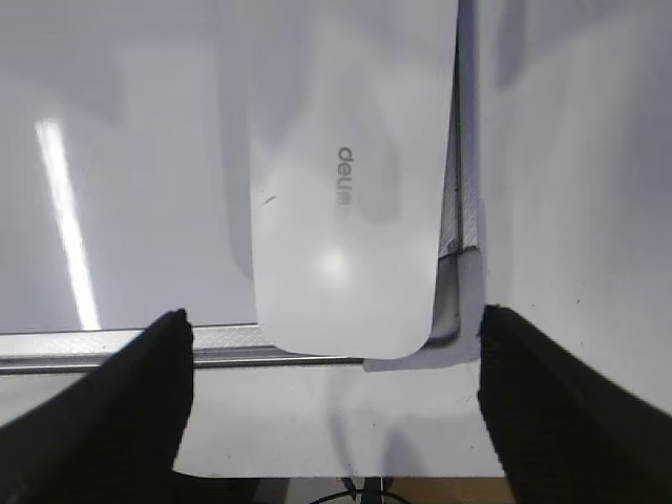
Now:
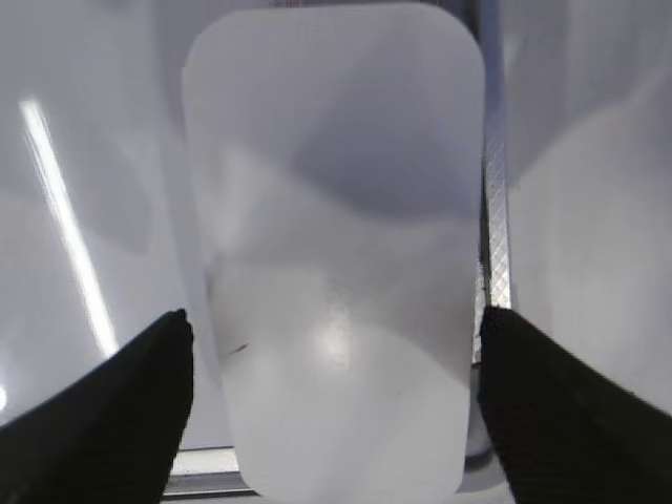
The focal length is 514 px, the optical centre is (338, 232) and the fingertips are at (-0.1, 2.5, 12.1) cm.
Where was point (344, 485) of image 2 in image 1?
[341, 331]
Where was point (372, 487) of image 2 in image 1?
[360, 335]
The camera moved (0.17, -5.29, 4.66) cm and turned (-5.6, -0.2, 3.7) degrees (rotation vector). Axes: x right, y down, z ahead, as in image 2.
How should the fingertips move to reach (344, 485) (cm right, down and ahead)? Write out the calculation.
In image 1: (341, 331)
Lens distortion: small
Without the rotation = (341, 331) rotated by (5.6, 0.2, -3.7) degrees = (347, 279)
Shift in y = 279 − 485 = -206 px
Pixels from centre = 279 − 232 = 47 px
Depth = (focal length × move down − pixels from centre × move ahead) ÷ shift = (514 × (-5.29) − 47 × 4.66) ÷ (-206) = (-2719.06 − 219.02) ÷ (-206) = -2938.08 ÷ (-206) = 14.3 cm
Right of the camera = (x − centre x) × depth ÷ focal length = (344 − 338) × 14.3 ÷ 514 = 0.2 cm
Down from the camera = (y − centre y) × depth ÷ focal length = (485 − 232) × 14.3 ÷ 514 = 7.0 cm
From the fingertips = (right, down, depth) − fingertips = (0.2, 7.0, 14.3) − (-0.1, 2.5, 12.1) = (0.3, 4.5, 2.2) cm
Between the fingers? no
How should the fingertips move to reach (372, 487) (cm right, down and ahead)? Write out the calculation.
In image 1: (360, 335)
Lens distortion: small
Without the rotation = (360, 335) rotated by (5.6, 0.2, -3.7) degrees = (366, 282)
Shift in y = 282 − 487 = -205 px
Pixels from centre = 282 − 232 = 50 px
Depth = (focal length × move down − pixels from centre × move ahead) ÷ shift = (514 × (-5.29) − 50 × 4.66) ÷ (-205) = (-2719.06 − 233) ÷ (-205) = -2952.06 ÷ (-205) = 14.4 cm
Right of the camera = (x − centre x) × depth ÷ focal length = (372 − 338) × 14.4 ÷ 514 = 1.0 cm
Down from the camera = (y − centre y) × depth ÷ focal length = (487 − 232) × 14.4 ÷ 514 = 7.1 cm
From the fingertips = (right, down, depth) − fingertips = (1.0, 7.1, 14.4) − (-0.1, 2.5, 12.1) = (1.1, 4.6, 2.3) cm
Between the fingers? no
